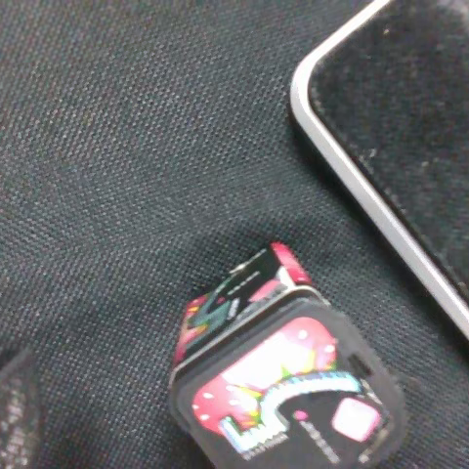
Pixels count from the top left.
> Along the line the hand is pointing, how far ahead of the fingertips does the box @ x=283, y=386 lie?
0.005 metres
